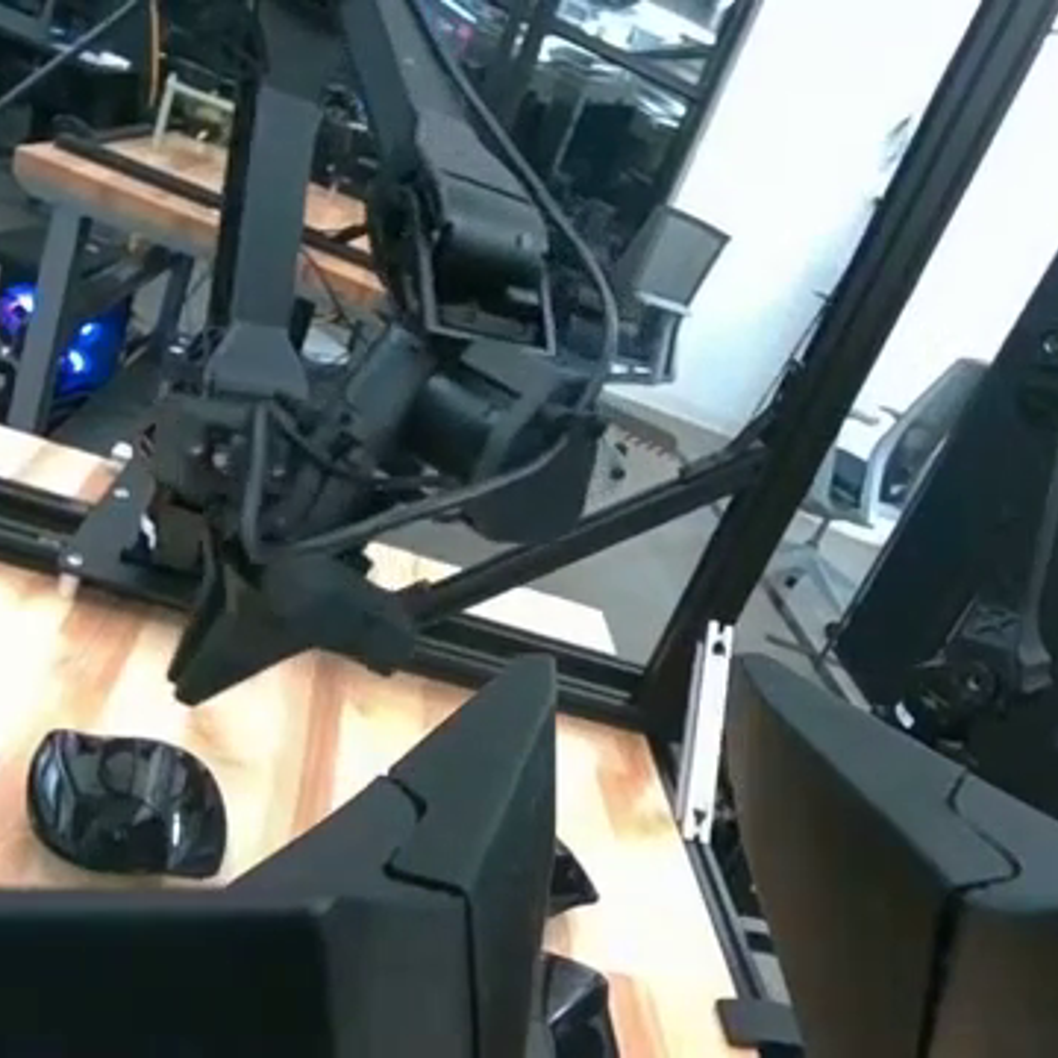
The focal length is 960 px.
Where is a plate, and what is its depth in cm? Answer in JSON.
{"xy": [121, 800], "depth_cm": 43.1}
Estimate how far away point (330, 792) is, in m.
0.53
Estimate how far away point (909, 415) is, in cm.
350.5
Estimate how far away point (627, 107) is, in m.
3.85
